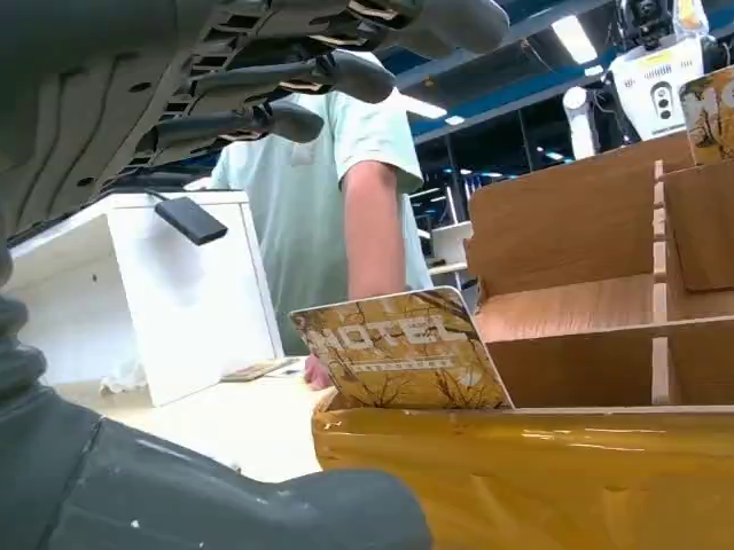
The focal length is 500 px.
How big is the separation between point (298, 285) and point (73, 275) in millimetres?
518

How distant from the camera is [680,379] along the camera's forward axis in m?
0.124

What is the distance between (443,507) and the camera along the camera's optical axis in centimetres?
13.2

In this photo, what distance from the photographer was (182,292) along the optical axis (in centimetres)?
61.5

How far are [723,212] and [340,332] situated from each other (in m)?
0.162

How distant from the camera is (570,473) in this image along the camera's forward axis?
4.38 inches

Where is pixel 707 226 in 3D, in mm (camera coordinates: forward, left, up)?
(195, -135, 19)

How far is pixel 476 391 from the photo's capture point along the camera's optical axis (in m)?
0.126

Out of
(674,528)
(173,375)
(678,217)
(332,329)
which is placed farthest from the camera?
(173,375)

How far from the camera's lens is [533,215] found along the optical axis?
255 mm

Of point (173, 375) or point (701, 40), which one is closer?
point (173, 375)

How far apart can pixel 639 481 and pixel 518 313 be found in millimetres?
146

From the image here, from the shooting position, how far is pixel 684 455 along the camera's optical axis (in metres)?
0.098

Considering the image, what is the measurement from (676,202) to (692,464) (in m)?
0.135

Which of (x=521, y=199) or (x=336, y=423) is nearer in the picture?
(x=336, y=423)

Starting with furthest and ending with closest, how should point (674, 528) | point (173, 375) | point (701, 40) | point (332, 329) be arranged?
point (701, 40)
point (173, 375)
point (332, 329)
point (674, 528)

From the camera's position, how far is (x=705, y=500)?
0.097 m

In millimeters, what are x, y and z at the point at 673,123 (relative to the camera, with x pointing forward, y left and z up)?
(1833, -1145, 567)

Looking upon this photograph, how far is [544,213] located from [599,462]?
0.546 feet

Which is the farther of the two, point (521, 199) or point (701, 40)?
point (701, 40)

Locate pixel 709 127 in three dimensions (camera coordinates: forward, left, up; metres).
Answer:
(0.187, -0.131, 0.056)

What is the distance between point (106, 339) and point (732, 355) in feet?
3.572

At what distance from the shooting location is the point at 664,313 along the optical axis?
0.428 feet
